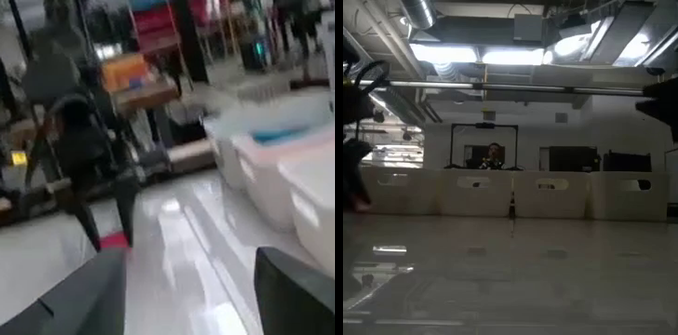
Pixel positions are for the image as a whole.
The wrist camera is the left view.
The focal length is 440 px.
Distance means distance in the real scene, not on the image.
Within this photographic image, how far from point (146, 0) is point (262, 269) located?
12.137 feet

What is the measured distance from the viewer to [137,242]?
21.27 inches

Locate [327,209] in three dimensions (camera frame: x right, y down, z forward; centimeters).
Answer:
(12.4, 3.3, 34.2)

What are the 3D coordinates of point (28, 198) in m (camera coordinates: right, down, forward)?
(-0.160, 0.036, 0.494)

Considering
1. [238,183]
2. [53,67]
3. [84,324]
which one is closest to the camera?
[84,324]

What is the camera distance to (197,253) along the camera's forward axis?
474 millimetres

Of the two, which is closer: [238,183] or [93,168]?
[93,168]

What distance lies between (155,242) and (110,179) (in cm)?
9.5

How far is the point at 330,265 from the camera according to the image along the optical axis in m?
0.378

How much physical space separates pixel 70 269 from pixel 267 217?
0.240 m

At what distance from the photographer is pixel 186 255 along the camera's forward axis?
0.476 meters

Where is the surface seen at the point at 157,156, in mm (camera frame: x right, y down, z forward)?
(-12, -13, 528)

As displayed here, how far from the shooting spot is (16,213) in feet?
2.430

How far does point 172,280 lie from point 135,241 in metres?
0.125

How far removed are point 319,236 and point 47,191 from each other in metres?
0.300

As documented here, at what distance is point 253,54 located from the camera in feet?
13.993

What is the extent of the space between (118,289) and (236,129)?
0.640 m

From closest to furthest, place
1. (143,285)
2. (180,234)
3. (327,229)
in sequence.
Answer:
(327,229) < (143,285) < (180,234)

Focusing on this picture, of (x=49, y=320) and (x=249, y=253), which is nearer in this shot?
(x=49, y=320)

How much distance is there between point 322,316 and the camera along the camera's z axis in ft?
0.249

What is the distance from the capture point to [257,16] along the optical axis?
4.182m

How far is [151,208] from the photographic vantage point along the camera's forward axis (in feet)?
2.103

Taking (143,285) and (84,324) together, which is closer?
(84,324)
